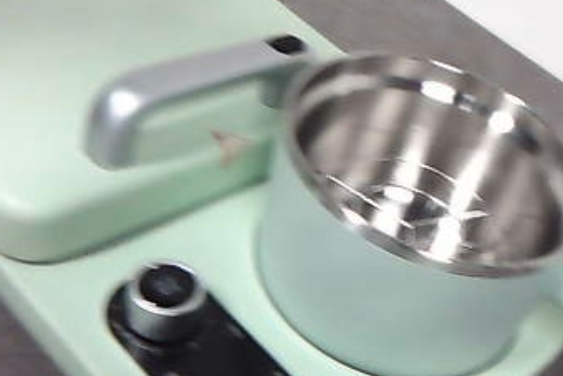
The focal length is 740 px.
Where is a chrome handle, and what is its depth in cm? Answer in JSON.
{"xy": [149, 90], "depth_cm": 34.8}
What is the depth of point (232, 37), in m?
0.469
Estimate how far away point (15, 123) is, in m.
0.357
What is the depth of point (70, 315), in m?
0.332
